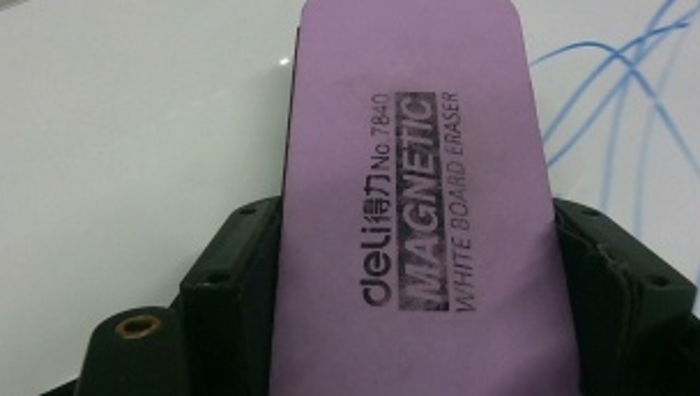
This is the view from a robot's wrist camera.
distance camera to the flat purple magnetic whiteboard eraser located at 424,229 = 8 cm
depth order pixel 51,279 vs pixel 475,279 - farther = Pixel 51,279
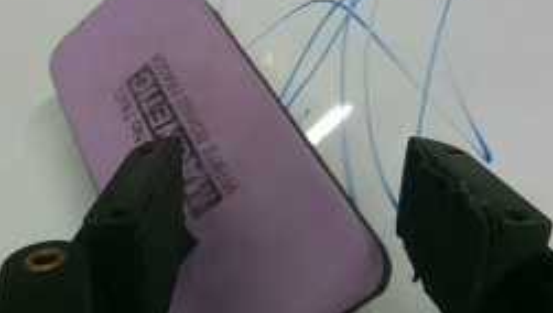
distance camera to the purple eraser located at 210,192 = 11 cm
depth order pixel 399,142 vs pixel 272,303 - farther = Pixel 399,142
